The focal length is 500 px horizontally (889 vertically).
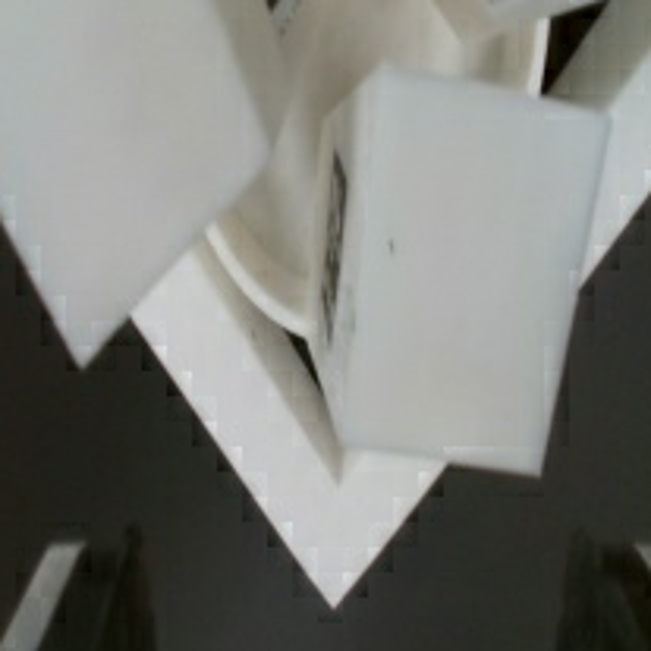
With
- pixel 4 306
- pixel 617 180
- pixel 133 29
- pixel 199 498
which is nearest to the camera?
pixel 133 29

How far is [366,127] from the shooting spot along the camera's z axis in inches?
2.96

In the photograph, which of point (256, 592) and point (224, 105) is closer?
point (224, 105)

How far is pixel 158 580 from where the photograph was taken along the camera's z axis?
193mm

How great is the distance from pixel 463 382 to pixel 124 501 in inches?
5.68

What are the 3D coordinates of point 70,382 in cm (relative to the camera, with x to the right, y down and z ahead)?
(-8.8, 1.1, 17.1)

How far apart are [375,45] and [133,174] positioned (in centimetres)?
9.5

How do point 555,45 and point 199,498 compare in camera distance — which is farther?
point 199,498

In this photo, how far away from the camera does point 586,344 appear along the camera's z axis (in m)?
0.18

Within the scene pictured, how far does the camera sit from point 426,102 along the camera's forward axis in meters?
0.07

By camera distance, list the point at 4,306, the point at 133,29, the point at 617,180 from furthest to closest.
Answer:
1. the point at 4,306
2. the point at 617,180
3. the point at 133,29

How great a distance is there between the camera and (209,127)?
6.9cm

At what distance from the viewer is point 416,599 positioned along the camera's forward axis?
20.4 cm

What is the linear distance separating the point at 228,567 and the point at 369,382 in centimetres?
13.1

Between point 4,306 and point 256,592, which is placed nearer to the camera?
point 4,306

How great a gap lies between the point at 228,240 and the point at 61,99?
74 millimetres

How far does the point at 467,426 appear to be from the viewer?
0.272 feet

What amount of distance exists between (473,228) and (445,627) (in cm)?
15.7

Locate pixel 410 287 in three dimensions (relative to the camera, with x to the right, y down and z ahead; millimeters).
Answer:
(13, -3, 77)

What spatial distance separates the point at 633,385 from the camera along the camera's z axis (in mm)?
189

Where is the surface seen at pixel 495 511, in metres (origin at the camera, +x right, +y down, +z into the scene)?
(0.067, 0.041, 0.197)

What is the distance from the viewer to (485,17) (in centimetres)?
11.9

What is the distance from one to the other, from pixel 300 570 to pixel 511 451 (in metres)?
0.13
